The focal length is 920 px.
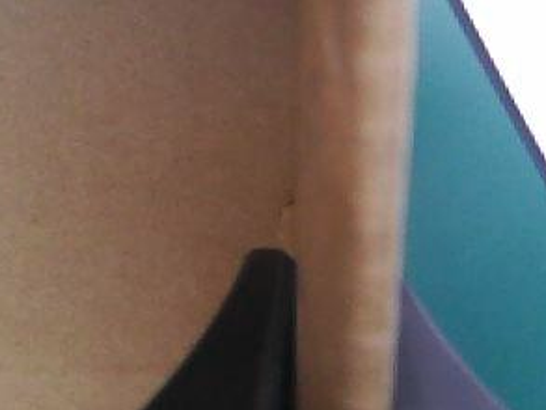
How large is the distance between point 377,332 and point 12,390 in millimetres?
82

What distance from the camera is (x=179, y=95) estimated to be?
14.7 cm

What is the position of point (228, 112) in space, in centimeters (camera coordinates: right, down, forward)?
(-0.7, -1.5, 14.7)

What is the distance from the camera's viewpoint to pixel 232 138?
148mm

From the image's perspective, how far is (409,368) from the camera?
91mm

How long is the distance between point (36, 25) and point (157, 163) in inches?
1.14

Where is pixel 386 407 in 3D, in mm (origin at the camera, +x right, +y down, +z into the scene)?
(10, 18, 85)

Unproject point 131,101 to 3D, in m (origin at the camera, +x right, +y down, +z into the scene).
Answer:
(-0.023, -0.016, 0.147)

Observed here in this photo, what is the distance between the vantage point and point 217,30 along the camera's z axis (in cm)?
14.5

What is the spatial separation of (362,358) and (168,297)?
0.066 metres

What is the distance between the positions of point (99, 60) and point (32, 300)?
41mm

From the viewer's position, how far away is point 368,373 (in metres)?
0.091

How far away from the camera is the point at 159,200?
15.1cm

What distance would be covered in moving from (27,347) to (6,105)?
0.040 metres

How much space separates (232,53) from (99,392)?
0.060 metres

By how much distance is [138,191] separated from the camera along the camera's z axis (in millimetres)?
150

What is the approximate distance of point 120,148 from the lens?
14.9cm

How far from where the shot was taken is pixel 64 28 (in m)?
0.145
